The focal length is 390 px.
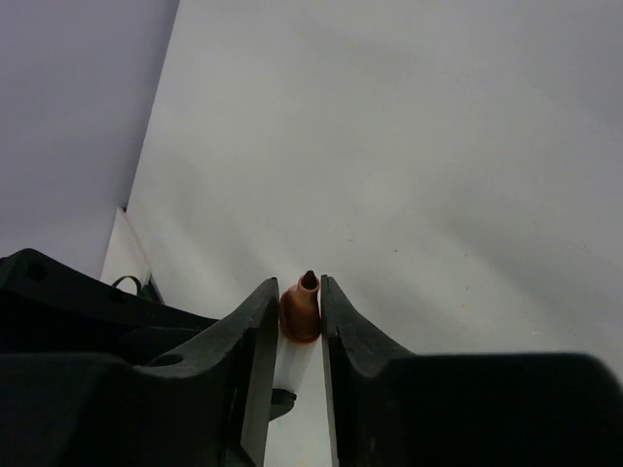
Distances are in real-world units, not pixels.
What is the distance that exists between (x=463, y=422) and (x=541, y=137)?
0.611ft

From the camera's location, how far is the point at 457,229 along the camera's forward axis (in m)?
0.21

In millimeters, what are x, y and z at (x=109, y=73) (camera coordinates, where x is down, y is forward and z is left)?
(-225, 526, 281)

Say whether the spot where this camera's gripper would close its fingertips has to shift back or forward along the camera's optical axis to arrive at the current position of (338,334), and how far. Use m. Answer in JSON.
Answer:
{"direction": "back", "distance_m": 0.058}

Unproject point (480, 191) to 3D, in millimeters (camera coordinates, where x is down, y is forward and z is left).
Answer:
(-23, 199, -87)

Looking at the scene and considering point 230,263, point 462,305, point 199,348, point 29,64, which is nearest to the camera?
point 199,348

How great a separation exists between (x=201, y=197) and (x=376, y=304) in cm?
26.3

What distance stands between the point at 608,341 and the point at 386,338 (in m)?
0.13

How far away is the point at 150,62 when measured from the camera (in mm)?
545

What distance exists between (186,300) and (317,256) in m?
0.23

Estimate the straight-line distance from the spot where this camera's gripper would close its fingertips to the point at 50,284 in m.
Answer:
0.10

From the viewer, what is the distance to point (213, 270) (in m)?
0.41

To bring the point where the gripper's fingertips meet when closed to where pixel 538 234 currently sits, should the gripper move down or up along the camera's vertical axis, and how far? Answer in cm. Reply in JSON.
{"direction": "up", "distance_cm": 2.0}

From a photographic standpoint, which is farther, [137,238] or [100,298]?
[137,238]

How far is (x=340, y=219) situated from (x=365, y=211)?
23 millimetres

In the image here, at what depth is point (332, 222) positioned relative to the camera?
0.917 feet

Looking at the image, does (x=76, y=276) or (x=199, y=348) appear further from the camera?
(x=76, y=276)

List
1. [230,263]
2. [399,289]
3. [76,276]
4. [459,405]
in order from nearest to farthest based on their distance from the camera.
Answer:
[459,405]
[76,276]
[399,289]
[230,263]

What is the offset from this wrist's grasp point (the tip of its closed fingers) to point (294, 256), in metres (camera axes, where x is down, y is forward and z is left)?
(-0.003, 0.160, 0.010)

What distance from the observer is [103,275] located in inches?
27.11

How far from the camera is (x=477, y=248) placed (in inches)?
7.85

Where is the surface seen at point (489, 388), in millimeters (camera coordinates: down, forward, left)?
(13, 32, -15)

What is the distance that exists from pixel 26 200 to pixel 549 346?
669 mm

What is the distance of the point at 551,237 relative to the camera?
0.17 meters

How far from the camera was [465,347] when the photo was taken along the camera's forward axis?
20.2cm

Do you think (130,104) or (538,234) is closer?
(538,234)

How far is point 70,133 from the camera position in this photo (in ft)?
1.78
